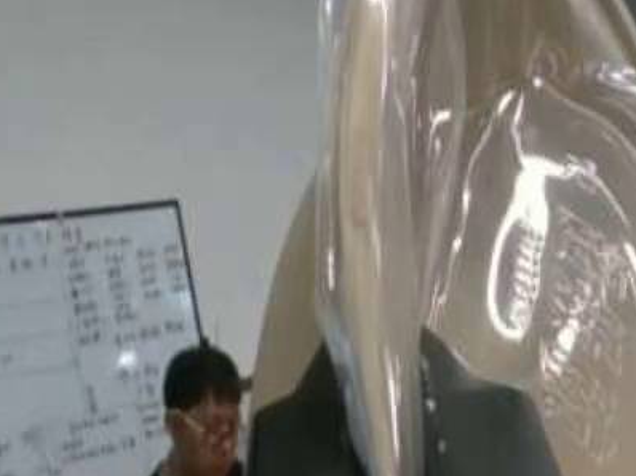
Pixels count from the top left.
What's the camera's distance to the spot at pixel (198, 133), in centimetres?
304.7 centimetres
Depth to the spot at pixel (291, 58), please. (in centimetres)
353.5 centimetres
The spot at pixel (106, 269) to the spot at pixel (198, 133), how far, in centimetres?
67.6 centimetres
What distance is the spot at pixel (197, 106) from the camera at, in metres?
3.079 metres
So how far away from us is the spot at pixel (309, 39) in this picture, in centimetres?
360.0 centimetres
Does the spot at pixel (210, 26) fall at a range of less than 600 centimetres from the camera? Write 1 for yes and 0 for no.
1
